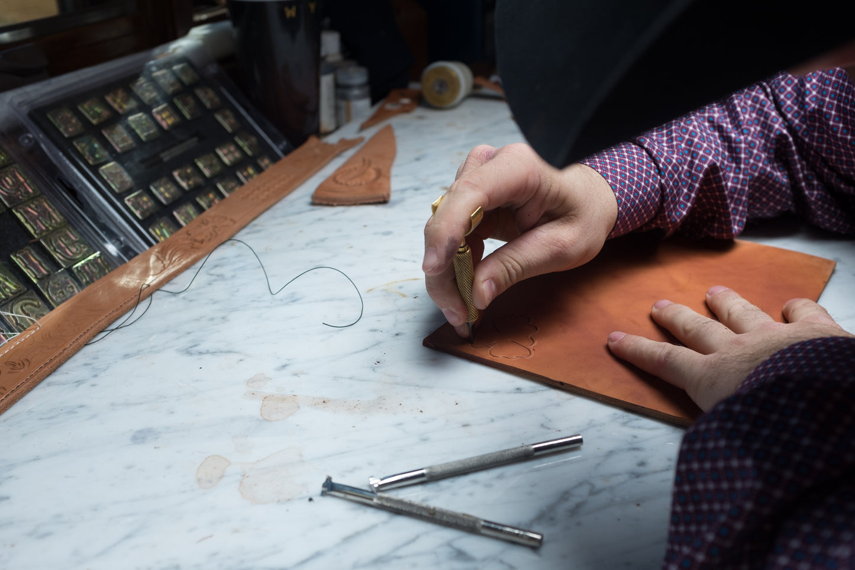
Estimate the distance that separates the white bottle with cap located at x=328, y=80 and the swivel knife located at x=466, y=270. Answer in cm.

46

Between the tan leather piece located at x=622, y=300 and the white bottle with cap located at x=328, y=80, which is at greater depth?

white bottle with cap

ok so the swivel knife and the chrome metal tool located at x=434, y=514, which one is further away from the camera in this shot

swivel knife

